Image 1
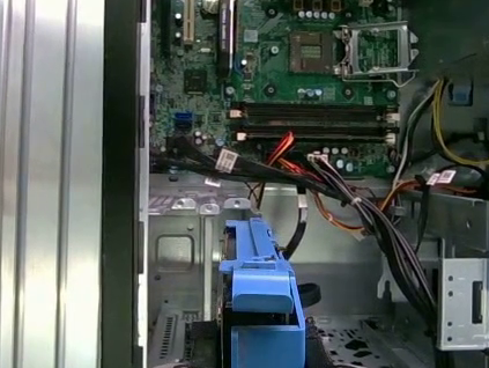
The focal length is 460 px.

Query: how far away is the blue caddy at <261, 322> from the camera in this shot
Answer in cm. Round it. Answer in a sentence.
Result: The blue caddy at <261, 322> is at a depth of 13 centimeters.
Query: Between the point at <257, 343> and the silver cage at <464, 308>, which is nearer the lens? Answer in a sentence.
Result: For the silver cage at <464, 308> versus the point at <257, 343>, closer to the camera is the point at <257, 343>.
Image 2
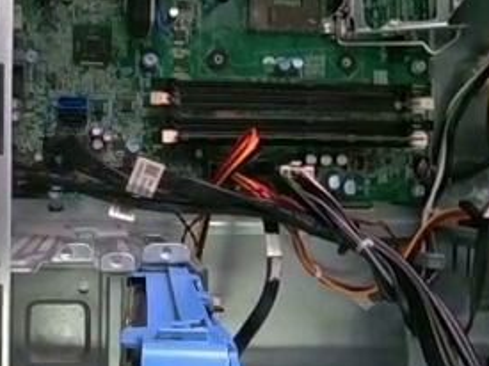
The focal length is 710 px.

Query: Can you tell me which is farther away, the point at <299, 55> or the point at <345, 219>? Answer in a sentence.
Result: Between the point at <299, 55> and the point at <345, 219>, the one lying at greater depth is the point at <299, 55>.
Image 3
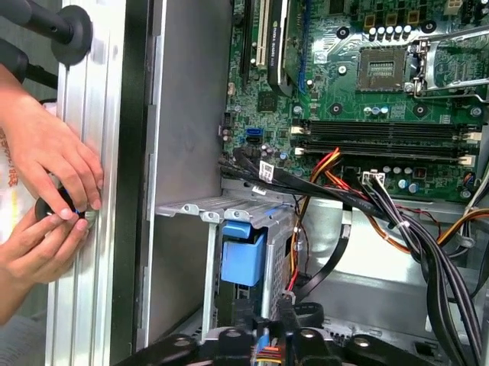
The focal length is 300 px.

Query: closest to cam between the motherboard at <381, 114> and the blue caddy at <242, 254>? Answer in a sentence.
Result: Between the motherboard at <381, 114> and the blue caddy at <242, 254>, the one more in the foreground is the blue caddy.
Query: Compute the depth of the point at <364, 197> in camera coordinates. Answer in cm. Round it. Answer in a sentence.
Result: From the lens, the point at <364, 197> is about 25 centimeters away.
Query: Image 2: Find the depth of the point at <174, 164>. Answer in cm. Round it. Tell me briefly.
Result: The depth at the point at <174, 164> is 39 centimeters.
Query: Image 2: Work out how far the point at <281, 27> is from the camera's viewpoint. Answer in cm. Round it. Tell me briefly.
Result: The depth of the point at <281, 27> is 41 centimeters.
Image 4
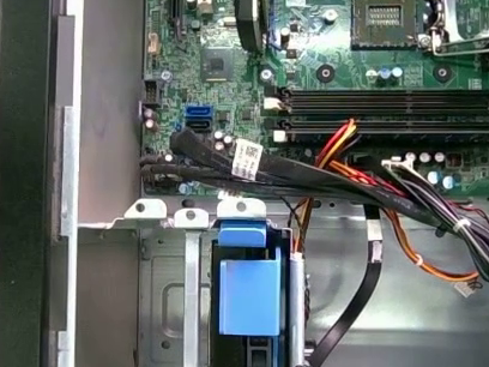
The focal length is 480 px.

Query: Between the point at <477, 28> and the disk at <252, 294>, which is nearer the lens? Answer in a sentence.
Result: Of the point at <477, 28> and the disk at <252, 294>, the one nearer the lens is the disk at <252, 294>.
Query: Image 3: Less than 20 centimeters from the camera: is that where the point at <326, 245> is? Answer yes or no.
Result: no
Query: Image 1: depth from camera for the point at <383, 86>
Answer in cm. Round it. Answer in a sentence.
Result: The camera is separated from the point at <383, 86> by 44 centimeters.
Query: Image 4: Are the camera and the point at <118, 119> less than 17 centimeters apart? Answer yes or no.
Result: no
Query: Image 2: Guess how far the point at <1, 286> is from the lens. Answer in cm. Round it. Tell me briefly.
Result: The point at <1, 286> is at a depth of 23 centimeters.
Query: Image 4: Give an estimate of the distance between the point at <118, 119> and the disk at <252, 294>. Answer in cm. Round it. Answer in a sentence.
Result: As the crow flies, the point at <118, 119> to the disk at <252, 294> is 15 centimeters.
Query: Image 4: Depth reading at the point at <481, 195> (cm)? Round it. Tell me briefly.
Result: The point at <481, 195> is at a depth of 30 centimeters.
